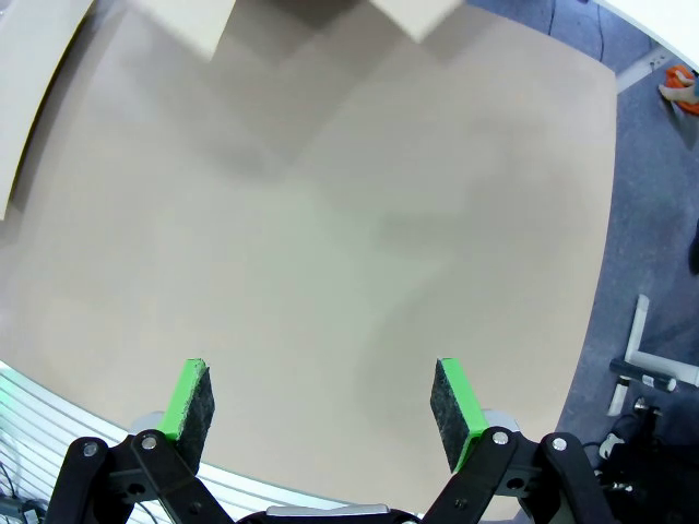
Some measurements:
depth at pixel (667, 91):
1212 millimetres
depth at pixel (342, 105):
388 millimetres
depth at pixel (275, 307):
382 millimetres
